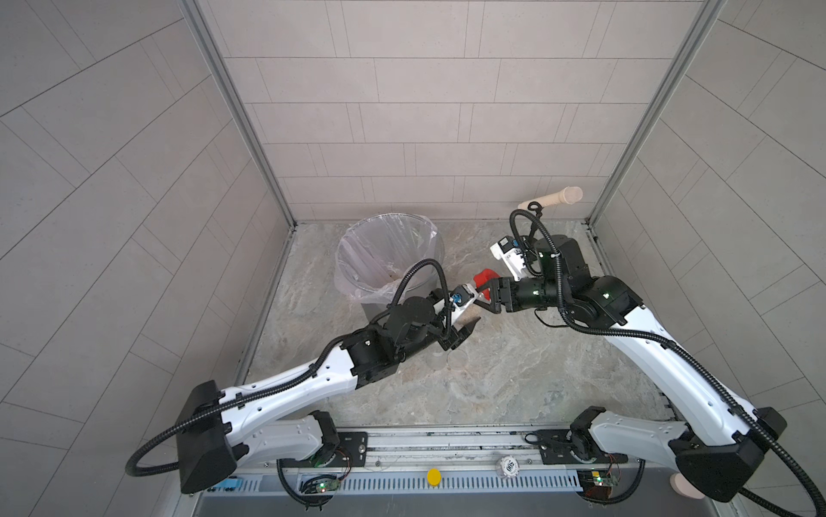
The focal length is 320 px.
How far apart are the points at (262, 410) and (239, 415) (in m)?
0.026
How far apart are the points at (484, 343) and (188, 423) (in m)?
0.703
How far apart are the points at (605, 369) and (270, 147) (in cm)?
119.3
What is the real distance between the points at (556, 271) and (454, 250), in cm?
64.6
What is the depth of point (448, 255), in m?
1.126
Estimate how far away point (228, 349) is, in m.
0.856
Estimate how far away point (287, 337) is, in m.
0.924
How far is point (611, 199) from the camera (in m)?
1.147
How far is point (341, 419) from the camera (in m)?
0.787
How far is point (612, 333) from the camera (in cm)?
46.1
